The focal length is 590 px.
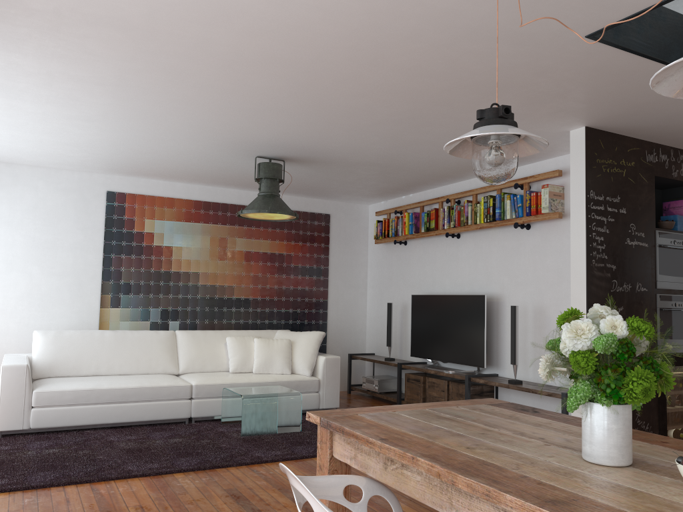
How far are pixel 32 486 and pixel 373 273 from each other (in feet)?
16.7

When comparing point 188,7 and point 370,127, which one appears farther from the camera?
point 370,127

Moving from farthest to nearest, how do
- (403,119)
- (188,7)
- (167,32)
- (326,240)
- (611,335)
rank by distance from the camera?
1. (326,240)
2. (403,119)
3. (167,32)
4. (188,7)
5. (611,335)

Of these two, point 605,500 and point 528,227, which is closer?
point 605,500

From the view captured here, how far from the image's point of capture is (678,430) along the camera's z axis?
4.67 meters

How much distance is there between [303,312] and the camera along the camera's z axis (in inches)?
298

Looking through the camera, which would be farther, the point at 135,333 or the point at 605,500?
the point at 135,333

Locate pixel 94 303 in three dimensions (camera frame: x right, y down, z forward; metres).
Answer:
(-2.67, 0.51, 6.40)

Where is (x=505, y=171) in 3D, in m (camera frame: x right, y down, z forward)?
(0.58, -0.30, 2.10)

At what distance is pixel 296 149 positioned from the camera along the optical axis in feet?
17.2

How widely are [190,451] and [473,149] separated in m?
3.36

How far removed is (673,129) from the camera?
4395mm

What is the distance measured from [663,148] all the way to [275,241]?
14.4ft

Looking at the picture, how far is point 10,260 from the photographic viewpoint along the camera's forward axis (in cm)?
605

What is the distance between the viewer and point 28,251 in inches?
241

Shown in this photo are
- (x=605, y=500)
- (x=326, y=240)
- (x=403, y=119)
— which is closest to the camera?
(x=605, y=500)

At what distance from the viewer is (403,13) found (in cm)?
274

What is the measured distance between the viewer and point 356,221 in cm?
802

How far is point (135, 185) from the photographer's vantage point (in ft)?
21.9

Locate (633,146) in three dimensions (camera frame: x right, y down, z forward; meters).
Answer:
(2.28, -0.86, 4.62)

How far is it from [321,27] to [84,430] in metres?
3.96

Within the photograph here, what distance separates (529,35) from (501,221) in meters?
2.87

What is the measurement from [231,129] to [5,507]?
2948 millimetres
